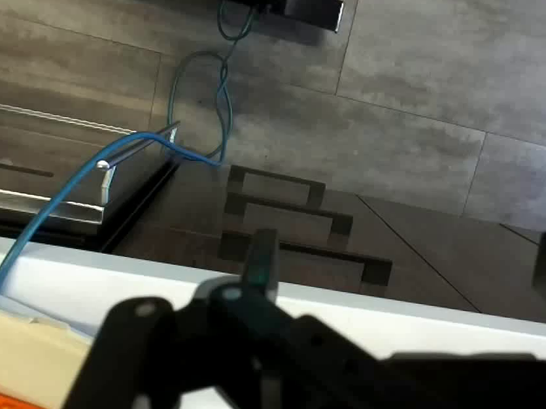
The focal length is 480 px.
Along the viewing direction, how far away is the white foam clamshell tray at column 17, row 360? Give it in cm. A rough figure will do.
44 cm
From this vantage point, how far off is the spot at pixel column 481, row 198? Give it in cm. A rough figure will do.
141 cm
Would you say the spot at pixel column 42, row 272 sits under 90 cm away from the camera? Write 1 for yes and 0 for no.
1
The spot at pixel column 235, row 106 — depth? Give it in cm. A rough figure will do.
129 cm
